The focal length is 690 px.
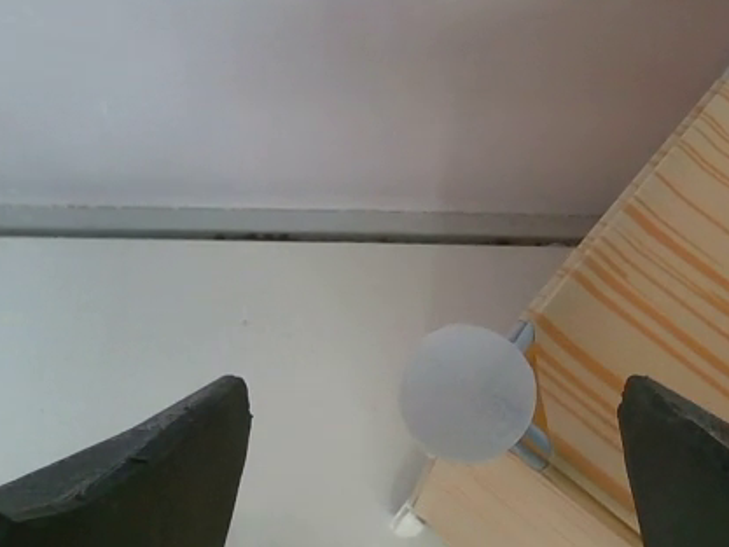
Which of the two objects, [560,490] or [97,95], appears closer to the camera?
[560,490]

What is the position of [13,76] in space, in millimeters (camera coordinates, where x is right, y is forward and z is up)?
(-214, 450, 120)

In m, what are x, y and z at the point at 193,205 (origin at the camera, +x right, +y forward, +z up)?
(-0.141, 0.589, 0.056)

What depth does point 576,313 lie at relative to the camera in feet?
0.625

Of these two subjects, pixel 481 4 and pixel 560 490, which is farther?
pixel 481 4

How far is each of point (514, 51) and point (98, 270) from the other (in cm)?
35.8

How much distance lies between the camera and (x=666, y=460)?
0.113 meters

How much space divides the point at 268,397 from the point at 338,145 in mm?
191

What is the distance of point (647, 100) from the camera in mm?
440

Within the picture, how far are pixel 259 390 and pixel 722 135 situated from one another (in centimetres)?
38.0

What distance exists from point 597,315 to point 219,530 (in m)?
0.118

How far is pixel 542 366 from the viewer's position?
0.183 m

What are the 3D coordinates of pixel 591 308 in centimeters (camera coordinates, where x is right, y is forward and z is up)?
(6.6, 19.2, -1.0)

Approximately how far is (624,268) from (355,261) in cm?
36.7

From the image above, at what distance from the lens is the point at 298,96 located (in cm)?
45.5

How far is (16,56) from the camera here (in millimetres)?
435

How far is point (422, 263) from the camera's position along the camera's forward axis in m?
0.551

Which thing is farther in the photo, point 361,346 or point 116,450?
point 361,346

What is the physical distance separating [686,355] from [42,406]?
1.534 feet

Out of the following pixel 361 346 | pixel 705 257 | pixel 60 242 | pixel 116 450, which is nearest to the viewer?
pixel 116 450

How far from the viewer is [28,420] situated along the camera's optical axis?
512 millimetres

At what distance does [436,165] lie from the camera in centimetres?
52.1

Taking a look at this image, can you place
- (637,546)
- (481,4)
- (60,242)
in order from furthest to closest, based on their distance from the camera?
(60,242) > (481,4) > (637,546)
